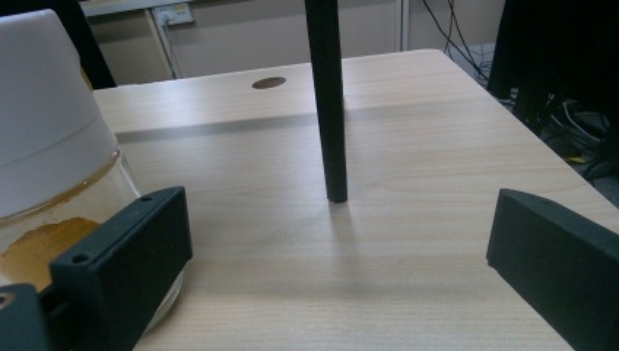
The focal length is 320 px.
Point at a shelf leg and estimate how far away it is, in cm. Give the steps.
Location: (326, 103)
Opposite edges: (315, 102), (341, 99)
Size in the image = √((341 - 315)² + (102 - 99)²) = 26 px
True size ≈ 1.1 cm
Distance from the camera = focal length · true size / size in the image = 320 · 1.1 / 26 = 13.5 cm
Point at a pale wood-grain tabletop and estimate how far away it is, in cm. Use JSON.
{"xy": [409, 132], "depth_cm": 23.8}
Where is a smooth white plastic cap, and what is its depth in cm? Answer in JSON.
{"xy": [44, 117], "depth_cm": 9.0}
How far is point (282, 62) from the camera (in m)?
1.61
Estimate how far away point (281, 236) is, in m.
0.16
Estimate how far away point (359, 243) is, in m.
0.15
